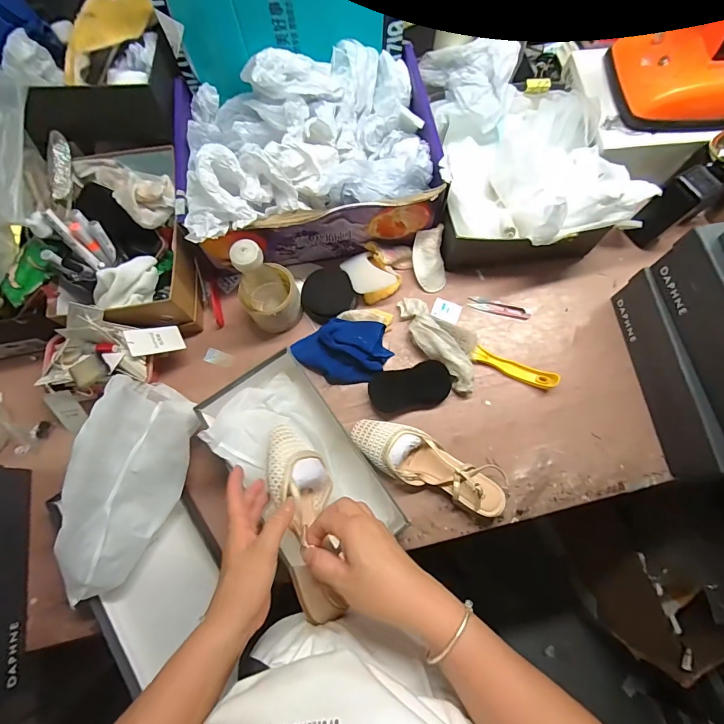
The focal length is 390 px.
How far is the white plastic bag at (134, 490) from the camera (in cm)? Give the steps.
Opposite edges: (128, 376), (72, 606)
Real size ≈ 31.5 cm
Size in pixels = √((128 − 72)² + (606 − 376)²) = 237 px
Distance from the camera = focal length × real size / size in pixels = 390 × 31.5 / 237 = 51.8 cm
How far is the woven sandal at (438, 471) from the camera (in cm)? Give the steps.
Opposite edges: (352, 427), (506, 503)
Real size ≈ 25.0 cm
Size in pixels = √((506 − 352)² + (503 − 427)²) = 172 px
Distance from the camera = focal length × real size / size in pixels = 390 × 25.0 / 172 = 56.7 cm
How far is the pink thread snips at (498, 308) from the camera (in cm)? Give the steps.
Opposite edges: (467, 301), (530, 316)
Real size ≈ 11.1 cm
Size in pixels = √((530 − 467)² + (316 − 301)²) = 65 px
Distance from the camera = focal length × real size / size in pixels = 390 × 11.1 / 65 = 66.6 cm
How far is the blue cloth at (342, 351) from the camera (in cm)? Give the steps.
Opposite edges: (290, 352), (392, 352)
Real size ≈ 16.4 cm
Size in pixels = 392 − 290 = 102 px
Distance from the camera = focal length × real size / size in pixels = 390 × 16.4 / 102 = 62.7 cm
